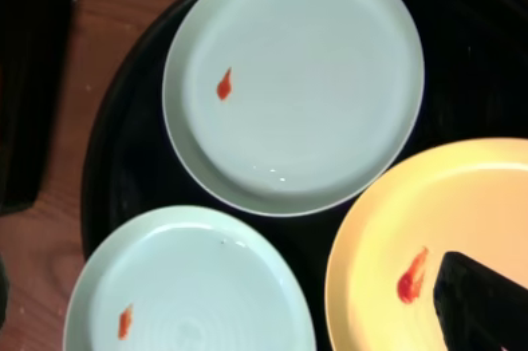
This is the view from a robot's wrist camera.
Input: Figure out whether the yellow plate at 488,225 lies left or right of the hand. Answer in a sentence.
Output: Relative to the end effector, the yellow plate at 488,225 falls on the right.
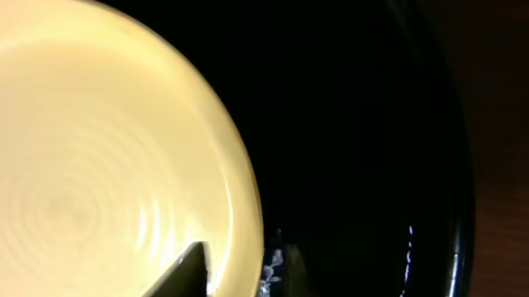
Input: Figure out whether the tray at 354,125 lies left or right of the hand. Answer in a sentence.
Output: Relative to the end effector, the tray at 354,125 falls on the right.
